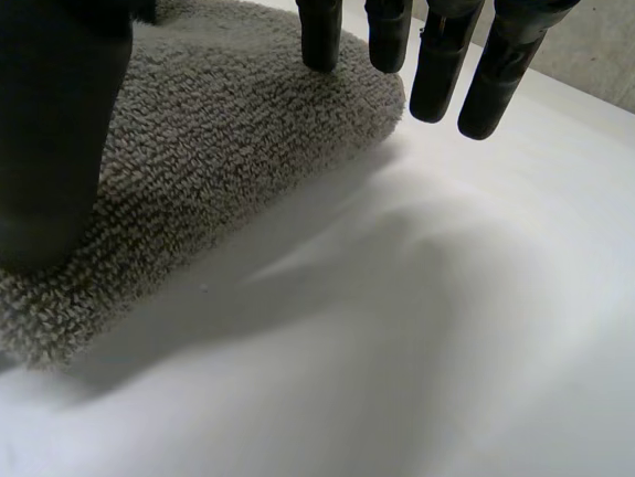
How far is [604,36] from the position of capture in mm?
531

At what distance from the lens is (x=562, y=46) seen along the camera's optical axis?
567 mm

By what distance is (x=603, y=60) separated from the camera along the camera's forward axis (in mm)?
538

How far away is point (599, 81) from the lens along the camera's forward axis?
54.6cm

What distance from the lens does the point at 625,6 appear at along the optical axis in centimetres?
50.8

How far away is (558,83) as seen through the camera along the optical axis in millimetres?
559

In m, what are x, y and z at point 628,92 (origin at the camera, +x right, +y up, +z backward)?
(0.374, 0.176, -0.527)

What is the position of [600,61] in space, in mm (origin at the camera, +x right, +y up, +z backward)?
(350, 220, -541)

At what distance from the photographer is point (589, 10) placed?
0.54m

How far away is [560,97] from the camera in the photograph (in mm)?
511

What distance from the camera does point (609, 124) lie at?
1.543 feet
